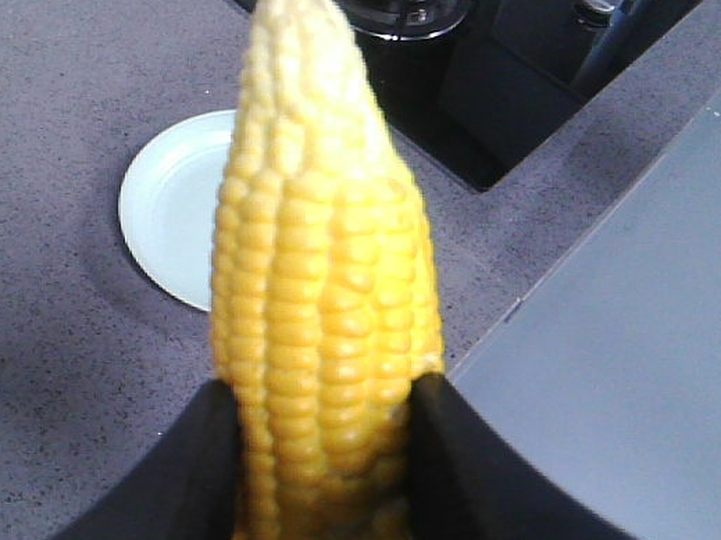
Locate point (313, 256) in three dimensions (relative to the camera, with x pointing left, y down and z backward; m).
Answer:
(0.008, -0.002, -0.112)

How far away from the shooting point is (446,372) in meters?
0.510

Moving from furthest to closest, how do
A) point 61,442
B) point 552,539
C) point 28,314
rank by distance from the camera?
point 28,314, point 61,442, point 552,539

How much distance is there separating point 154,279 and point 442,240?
0.234m

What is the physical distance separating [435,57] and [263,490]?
0.668 metres

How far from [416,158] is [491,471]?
54.7cm

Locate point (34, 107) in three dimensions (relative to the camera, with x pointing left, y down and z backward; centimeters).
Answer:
(27.3, -13.6, -56.7)

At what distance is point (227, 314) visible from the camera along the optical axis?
0.382 feet

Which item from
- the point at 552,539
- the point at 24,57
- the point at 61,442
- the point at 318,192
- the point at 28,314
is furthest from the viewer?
the point at 24,57

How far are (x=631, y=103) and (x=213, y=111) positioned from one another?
41.9 centimetres

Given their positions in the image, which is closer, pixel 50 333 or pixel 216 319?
pixel 216 319

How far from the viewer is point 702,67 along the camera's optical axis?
77.4cm

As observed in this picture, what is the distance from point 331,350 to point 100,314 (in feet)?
1.337

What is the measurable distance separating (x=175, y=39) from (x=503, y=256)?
365 millimetres

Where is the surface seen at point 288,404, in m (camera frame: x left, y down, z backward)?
(0.011, 0.020, -0.104)

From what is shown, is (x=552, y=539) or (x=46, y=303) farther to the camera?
(x=46, y=303)

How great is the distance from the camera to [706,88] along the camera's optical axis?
756 millimetres

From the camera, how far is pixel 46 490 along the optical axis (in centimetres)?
41.4

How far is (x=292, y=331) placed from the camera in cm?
11.3

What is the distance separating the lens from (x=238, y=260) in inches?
4.53

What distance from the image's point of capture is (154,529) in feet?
0.243

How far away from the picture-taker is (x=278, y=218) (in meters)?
0.112

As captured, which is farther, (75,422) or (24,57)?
(24,57)
